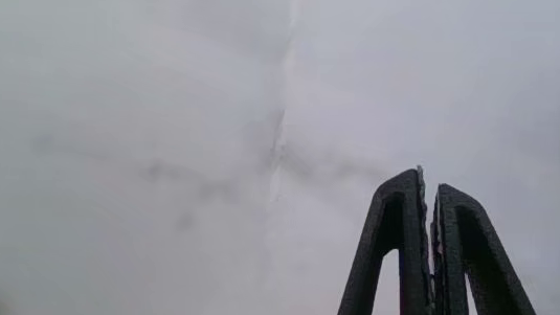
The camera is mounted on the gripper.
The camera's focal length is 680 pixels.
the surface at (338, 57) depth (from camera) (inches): 11.9
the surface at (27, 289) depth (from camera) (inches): 20.0
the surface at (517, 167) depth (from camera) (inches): 11.4
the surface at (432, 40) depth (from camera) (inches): 11.0
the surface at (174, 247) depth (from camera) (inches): 16.5
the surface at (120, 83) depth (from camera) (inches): 14.5
